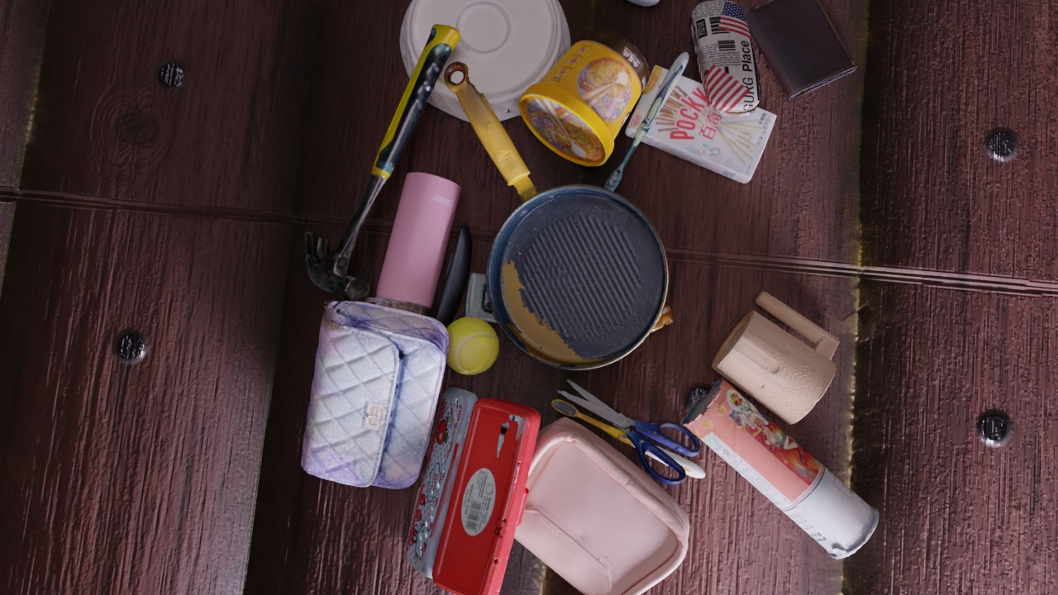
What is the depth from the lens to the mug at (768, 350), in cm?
84.2
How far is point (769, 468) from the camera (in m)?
0.79
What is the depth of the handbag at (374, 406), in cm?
80.3
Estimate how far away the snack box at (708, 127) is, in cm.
89.3
